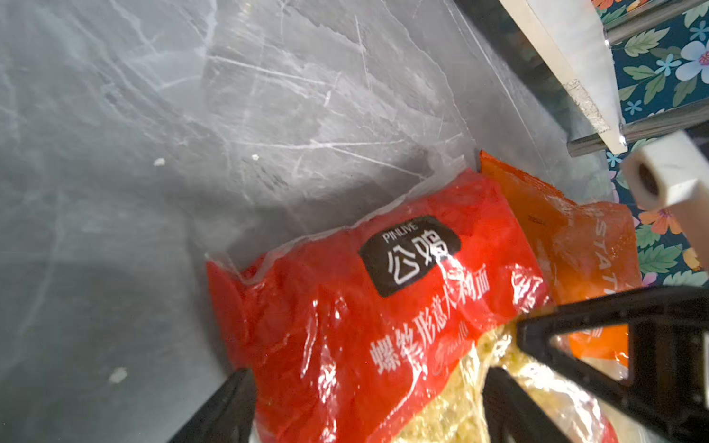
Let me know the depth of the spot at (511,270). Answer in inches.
~6.9in.

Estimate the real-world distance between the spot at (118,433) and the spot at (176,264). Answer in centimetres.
~5.4cm.

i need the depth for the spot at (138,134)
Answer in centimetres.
~13.1cm.

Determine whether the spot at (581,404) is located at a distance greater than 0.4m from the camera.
No.

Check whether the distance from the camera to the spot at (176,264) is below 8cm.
No.

